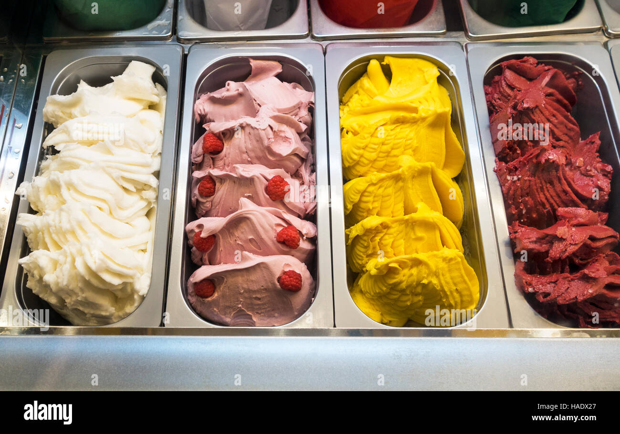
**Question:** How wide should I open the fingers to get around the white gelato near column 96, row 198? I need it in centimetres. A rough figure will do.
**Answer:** 13 cm

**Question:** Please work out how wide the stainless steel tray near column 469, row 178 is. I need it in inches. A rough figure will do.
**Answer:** 7 in

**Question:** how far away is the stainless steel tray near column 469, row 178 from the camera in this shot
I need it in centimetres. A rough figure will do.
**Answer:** 63 cm

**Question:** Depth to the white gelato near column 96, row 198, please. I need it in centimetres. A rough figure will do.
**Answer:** 57 cm

